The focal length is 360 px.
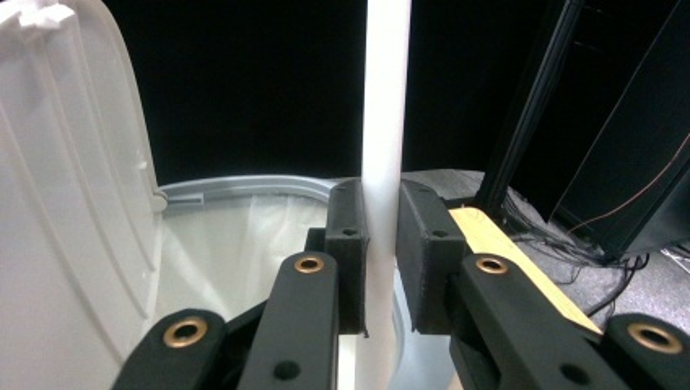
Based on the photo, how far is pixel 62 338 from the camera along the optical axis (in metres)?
0.12

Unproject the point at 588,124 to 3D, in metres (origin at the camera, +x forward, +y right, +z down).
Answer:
(1.322, 0.919, -0.263)

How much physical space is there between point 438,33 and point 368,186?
1346 mm

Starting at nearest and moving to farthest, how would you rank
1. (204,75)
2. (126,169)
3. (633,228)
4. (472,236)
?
(126,169)
(472,236)
(204,75)
(633,228)

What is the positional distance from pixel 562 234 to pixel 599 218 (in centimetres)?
17.4

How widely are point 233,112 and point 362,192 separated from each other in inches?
47.57

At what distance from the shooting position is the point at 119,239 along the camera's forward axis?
0.564ft

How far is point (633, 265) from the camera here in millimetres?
1464

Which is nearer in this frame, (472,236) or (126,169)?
(126,169)

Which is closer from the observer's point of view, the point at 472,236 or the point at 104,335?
the point at 104,335

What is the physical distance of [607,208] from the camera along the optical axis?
4.478 feet

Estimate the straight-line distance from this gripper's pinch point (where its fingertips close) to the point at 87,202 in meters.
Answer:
0.12

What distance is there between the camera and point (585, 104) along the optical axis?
4.299 feet

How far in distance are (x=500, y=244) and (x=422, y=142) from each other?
3.232 feet

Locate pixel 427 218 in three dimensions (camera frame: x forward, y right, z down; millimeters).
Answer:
(83, 20, 6)

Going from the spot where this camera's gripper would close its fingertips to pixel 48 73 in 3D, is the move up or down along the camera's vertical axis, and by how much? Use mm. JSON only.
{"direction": "up", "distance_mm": 47}

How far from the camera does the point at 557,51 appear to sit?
1.24 meters

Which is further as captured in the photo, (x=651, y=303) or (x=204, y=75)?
(x=651, y=303)

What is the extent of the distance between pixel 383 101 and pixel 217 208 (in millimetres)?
200

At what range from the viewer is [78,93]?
0.14 metres

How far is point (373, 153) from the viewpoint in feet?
0.32

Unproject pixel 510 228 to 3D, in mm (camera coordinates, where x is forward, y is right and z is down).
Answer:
(1621, 763, 158)

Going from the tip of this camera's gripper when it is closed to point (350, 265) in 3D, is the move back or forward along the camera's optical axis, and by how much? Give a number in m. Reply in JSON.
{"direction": "back", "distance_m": 0.035}

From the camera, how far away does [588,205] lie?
1.43m

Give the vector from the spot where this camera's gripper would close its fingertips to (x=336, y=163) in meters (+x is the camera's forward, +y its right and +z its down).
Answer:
(1.351, -0.043, -0.134)

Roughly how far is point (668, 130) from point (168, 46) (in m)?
1.59

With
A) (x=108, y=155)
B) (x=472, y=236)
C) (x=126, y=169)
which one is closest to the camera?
(x=108, y=155)
